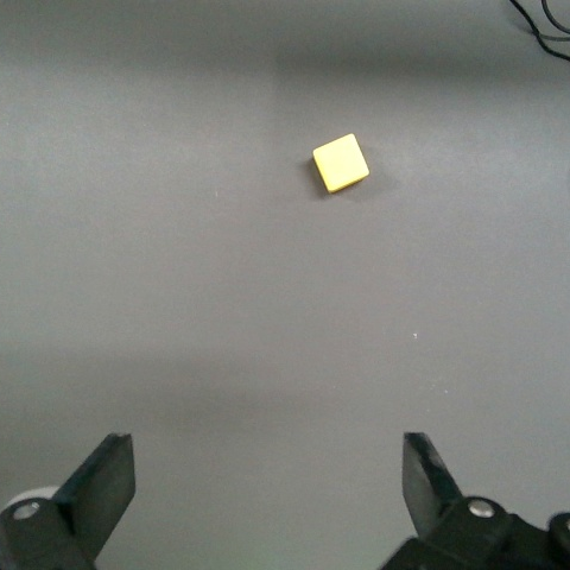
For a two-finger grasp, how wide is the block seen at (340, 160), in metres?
0.050 m
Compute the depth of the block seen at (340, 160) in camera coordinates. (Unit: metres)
0.516 m
